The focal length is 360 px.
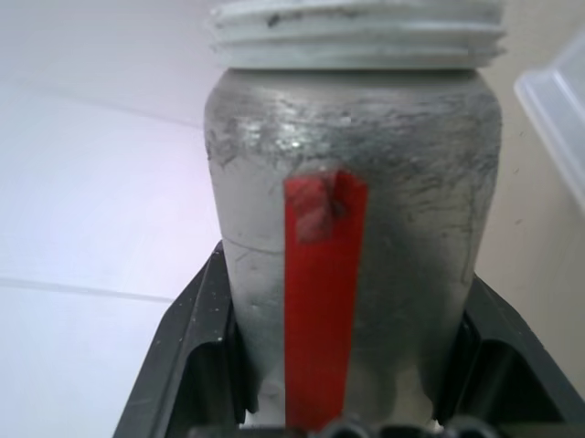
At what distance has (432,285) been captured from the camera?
56mm

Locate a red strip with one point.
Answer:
(320, 301)

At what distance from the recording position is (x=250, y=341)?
2.49 inches

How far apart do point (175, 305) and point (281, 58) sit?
4.7 centimetres

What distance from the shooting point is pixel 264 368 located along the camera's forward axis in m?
0.064

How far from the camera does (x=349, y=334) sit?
57mm

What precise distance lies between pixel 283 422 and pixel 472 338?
0.124 ft

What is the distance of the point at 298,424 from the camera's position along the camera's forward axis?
6.5 centimetres

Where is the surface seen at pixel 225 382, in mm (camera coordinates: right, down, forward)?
(-12, 29, 63)

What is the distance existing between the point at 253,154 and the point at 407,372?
46mm

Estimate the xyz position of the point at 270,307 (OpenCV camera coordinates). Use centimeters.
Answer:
(-0.4, 1.4, 5.7)

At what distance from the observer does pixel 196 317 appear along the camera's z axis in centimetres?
6.4

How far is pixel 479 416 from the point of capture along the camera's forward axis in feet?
0.207

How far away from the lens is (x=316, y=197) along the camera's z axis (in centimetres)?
5.3
